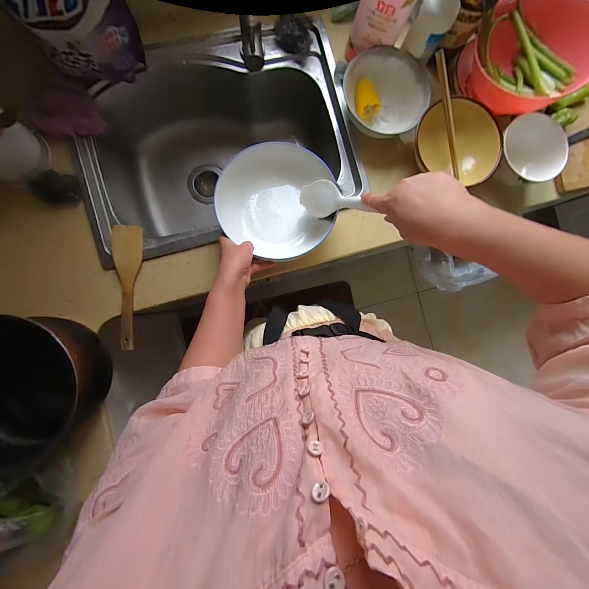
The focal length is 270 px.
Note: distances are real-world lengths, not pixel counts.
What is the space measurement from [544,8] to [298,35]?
452mm

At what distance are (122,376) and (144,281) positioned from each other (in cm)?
30.8

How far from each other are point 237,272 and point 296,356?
0.184 metres

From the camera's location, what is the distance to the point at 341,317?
0.427m

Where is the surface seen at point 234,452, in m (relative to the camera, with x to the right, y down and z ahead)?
(-0.045, 0.119, 0.201)

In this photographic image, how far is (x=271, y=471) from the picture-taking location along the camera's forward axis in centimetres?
17.9

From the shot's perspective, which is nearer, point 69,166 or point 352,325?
point 352,325

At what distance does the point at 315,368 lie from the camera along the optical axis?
10.14 inches

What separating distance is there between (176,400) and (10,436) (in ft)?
1.365

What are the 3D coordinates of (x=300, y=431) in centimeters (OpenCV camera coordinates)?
(0.4, 10.3, 20.1)

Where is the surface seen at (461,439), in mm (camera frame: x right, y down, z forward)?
(108, 93, 173)

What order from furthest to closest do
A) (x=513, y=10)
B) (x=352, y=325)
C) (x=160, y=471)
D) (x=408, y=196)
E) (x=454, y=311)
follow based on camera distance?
1. (x=454, y=311)
2. (x=513, y=10)
3. (x=352, y=325)
4. (x=408, y=196)
5. (x=160, y=471)

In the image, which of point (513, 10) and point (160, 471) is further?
point (513, 10)

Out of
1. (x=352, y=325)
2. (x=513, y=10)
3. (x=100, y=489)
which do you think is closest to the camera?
(x=100, y=489)

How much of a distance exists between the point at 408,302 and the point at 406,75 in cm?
101.8

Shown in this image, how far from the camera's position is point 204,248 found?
55.9cm

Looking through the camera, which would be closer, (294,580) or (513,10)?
(294,580)

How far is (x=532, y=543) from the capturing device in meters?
0.129

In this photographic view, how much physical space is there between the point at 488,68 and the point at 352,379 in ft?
2.186

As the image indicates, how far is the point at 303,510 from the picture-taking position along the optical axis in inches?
5.86

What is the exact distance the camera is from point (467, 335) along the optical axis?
131.7 centimetres

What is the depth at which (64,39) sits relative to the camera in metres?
0.452

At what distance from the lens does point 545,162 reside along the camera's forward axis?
1.771ft
